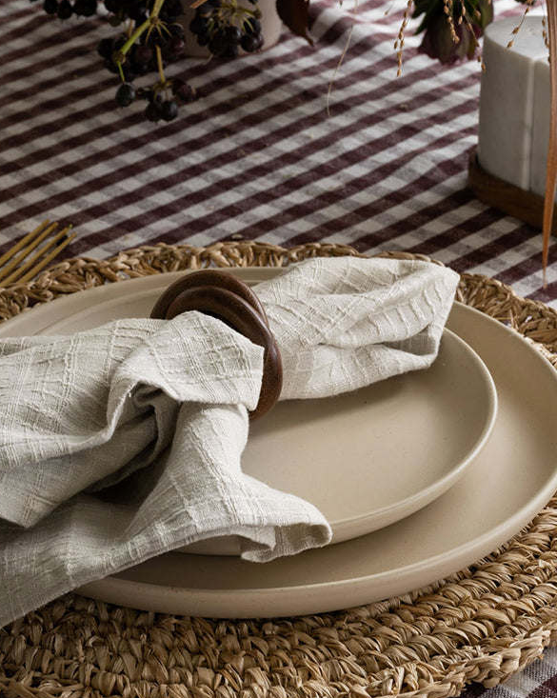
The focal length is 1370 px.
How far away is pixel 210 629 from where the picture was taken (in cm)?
62

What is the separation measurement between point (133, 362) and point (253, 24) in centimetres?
46

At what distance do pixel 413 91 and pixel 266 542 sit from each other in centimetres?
70

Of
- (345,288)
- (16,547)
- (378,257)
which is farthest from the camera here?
(378,257)

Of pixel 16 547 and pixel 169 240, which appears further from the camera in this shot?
pixel 169 240

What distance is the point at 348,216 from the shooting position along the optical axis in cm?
101

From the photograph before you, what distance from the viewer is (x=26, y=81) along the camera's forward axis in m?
1.21

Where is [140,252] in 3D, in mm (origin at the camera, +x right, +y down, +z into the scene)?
(-91, -63, 905)

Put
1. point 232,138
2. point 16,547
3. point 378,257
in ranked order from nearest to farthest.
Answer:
point 16,547, point 378,257, point 232,138

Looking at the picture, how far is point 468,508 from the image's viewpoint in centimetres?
67

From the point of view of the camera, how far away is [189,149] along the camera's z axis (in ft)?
3.62

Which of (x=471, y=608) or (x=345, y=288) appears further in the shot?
(x=345, y=288)

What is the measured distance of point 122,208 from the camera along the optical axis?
3.36 feet

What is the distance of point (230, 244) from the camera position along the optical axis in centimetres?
90

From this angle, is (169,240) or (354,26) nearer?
(169,240)

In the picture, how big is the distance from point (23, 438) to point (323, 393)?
0.17 metres

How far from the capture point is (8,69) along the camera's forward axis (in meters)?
1.23

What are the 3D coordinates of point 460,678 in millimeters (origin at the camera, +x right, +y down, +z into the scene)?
(78, 142, 590)

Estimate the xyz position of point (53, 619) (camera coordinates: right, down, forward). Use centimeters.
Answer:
(-10, 12, 62)

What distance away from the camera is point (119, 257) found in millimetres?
897

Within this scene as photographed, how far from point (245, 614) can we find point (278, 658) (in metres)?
0.02

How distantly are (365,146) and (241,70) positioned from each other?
173 millimetres

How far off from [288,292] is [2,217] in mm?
359
